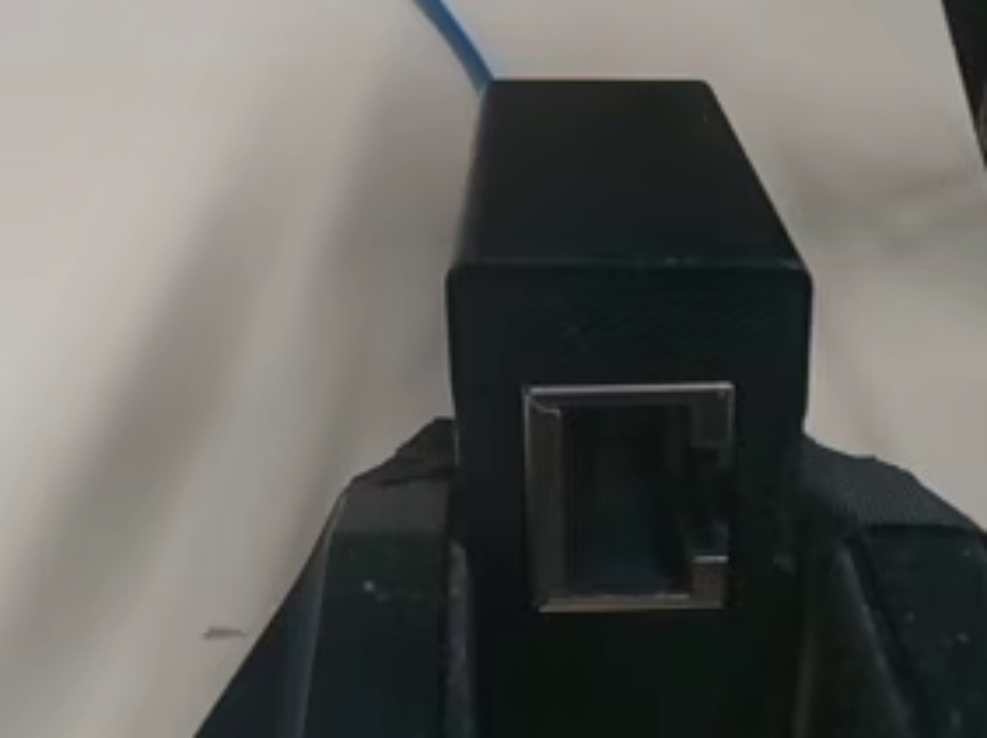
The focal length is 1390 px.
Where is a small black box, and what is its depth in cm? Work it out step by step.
Location: (628, 292)
Endpoints: (470, 566), (792, 566)
Size in the image = 792 - 470 = 322 px
Real size ≈ 1.8 cm
Distance = focal length · real size / size in the image = 1390 · 1.8 / 322 = 7.8 cm
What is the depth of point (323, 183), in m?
0.328
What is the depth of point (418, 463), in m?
0.090
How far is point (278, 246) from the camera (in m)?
0.304
